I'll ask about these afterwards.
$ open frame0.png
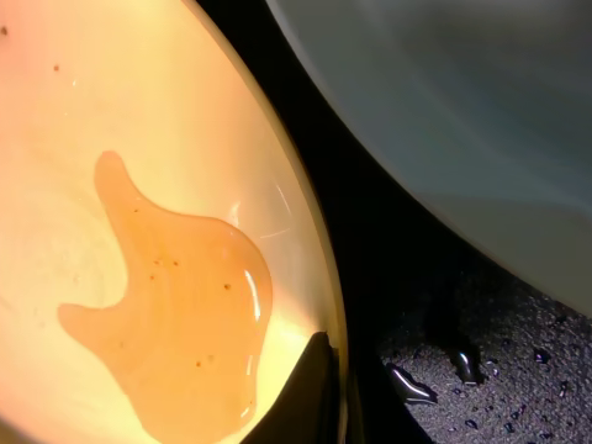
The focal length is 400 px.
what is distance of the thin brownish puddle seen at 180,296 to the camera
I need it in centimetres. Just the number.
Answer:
9.9
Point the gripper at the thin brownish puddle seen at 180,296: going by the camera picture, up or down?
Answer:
up
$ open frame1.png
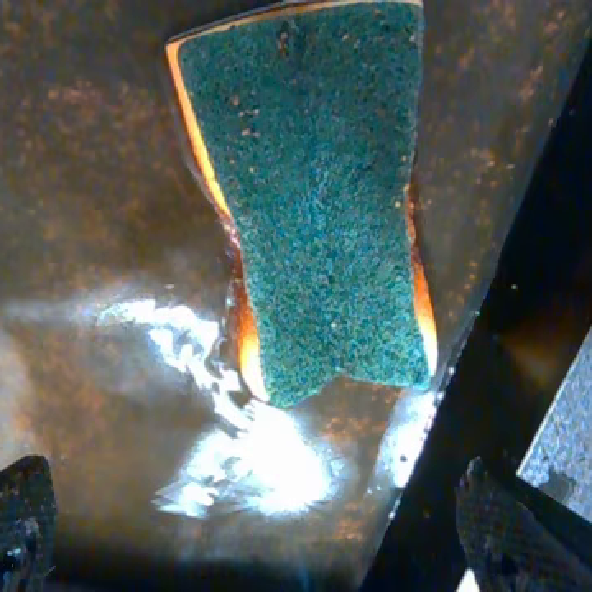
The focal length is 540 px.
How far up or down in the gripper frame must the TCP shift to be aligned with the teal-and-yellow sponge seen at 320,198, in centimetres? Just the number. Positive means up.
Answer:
4.0
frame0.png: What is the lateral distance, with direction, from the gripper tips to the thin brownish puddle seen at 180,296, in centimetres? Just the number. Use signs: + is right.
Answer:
-3.8
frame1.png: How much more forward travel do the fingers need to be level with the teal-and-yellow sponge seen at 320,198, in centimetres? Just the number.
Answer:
4.3
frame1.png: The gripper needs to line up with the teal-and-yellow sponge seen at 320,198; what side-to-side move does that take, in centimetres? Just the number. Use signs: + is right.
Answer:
1.5
